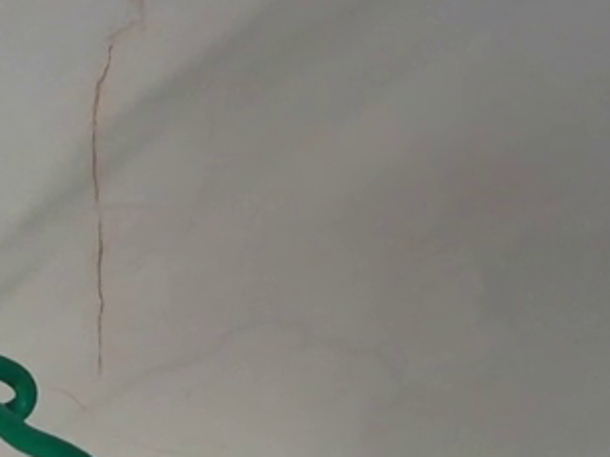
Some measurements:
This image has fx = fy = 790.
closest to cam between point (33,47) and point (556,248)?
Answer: point (556,248)
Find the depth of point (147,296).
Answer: 16.5 centimeters
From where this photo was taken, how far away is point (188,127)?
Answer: 16.6 centimeters
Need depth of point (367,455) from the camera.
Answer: 15.1 centimeters
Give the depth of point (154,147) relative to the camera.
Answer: 16.7 centimeters
